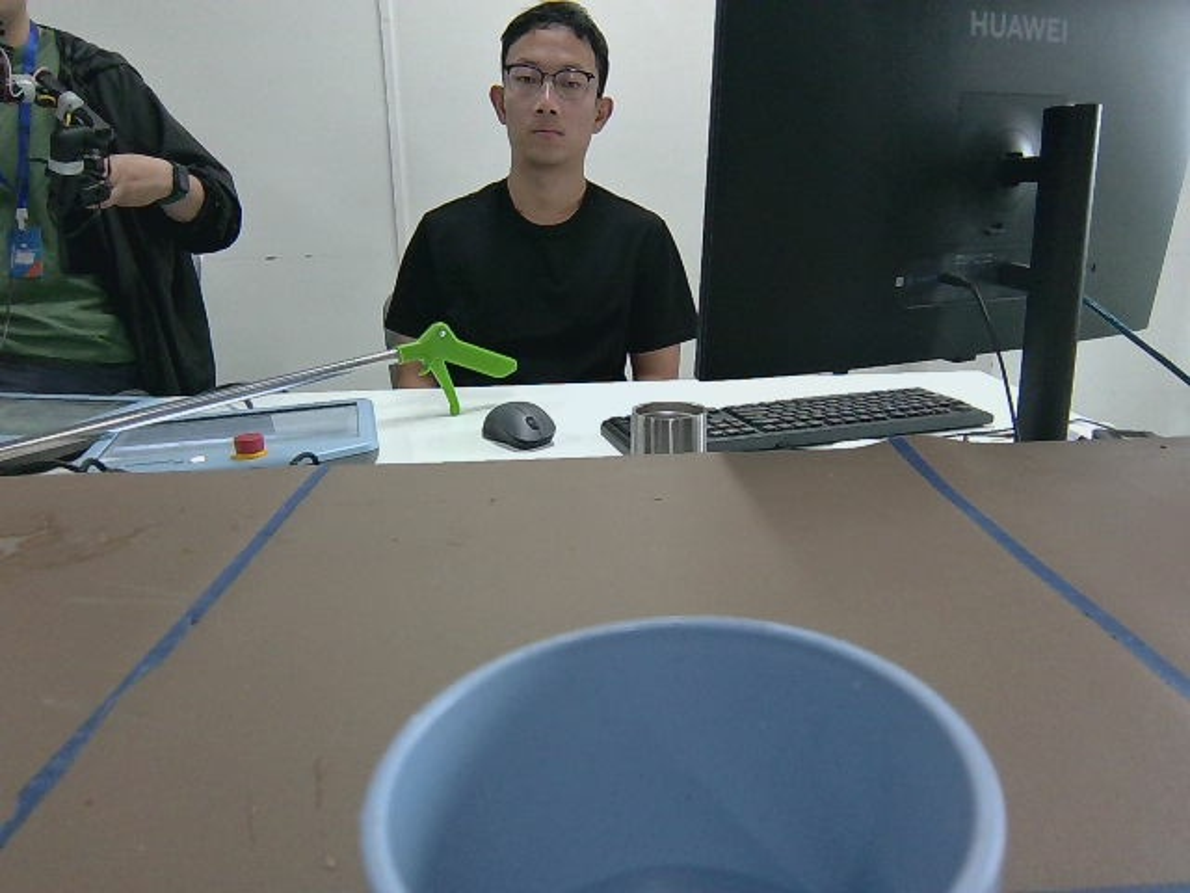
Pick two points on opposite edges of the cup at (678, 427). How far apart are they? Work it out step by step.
Actual size ≈ 5.5 cm
Opposite edges: (631, 427), (705, 427)
Size in the image = 705 - 631 = 74 px
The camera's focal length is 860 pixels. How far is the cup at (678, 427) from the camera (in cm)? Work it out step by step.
Depth = focal length * actual size / size in the image = 860 * 5.5 / 74 = 63.9 cm
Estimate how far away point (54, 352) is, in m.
1.481
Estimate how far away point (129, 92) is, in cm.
155.4
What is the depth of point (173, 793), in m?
0.274
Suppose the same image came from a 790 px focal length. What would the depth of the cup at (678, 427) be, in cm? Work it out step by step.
Depth = focal length * actual size / size in the image = 790 * 5.5 / 74 = 58.7 cm
